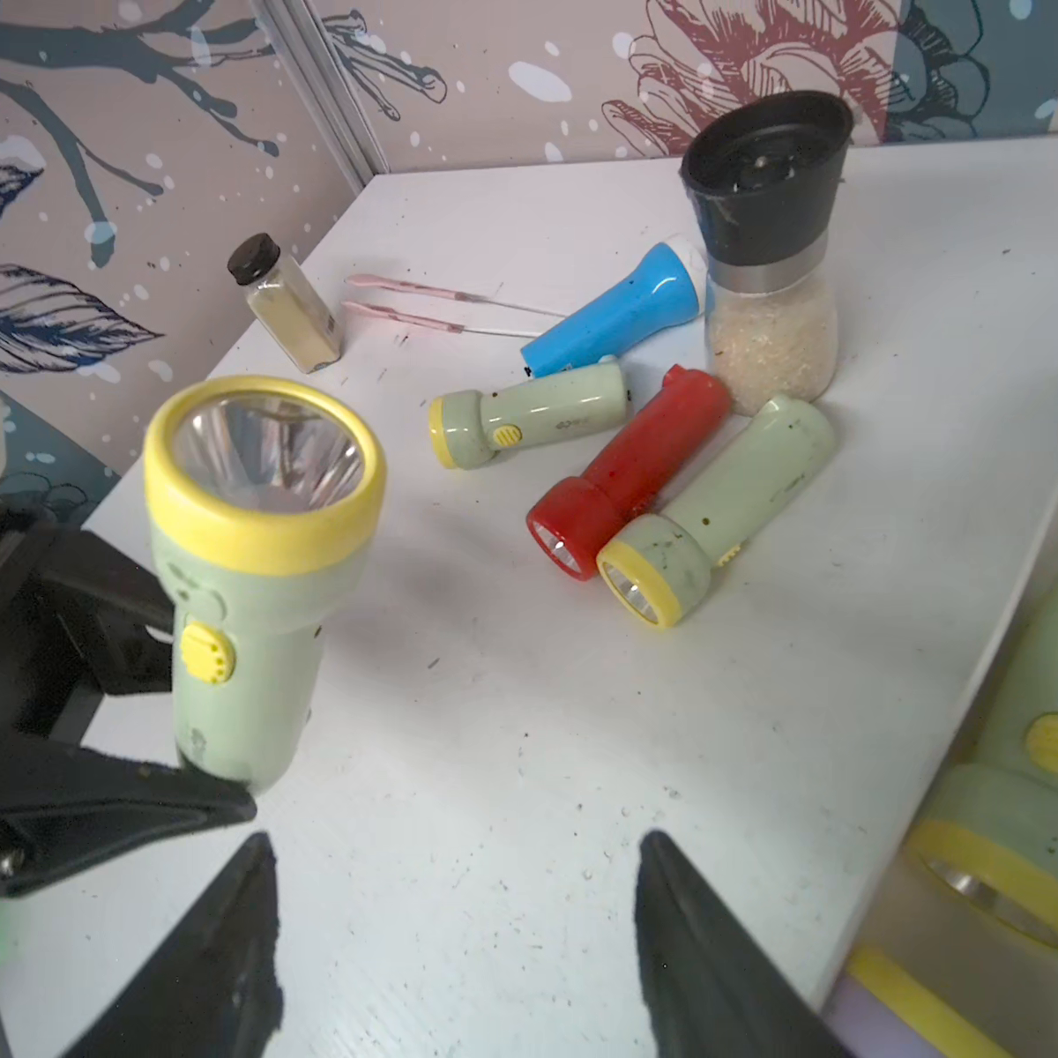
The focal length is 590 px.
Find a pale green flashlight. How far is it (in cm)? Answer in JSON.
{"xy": [264, 460], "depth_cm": 11.8}
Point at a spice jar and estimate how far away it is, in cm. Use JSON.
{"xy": [763, 163], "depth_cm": 24.8}
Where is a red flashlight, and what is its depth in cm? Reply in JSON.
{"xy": [587, 509], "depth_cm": 29.8}
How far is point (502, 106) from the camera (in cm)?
58.2
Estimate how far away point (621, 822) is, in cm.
25.6
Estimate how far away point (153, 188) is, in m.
0.601
